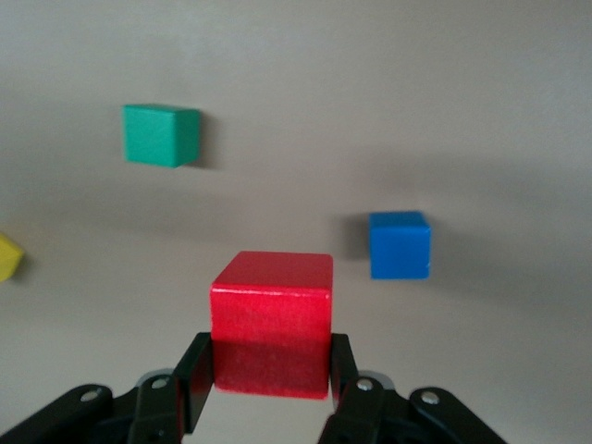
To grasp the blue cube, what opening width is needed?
5.2 centimetres

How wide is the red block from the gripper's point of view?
5.0 centimetres

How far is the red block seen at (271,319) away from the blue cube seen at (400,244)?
19.0 centimetres

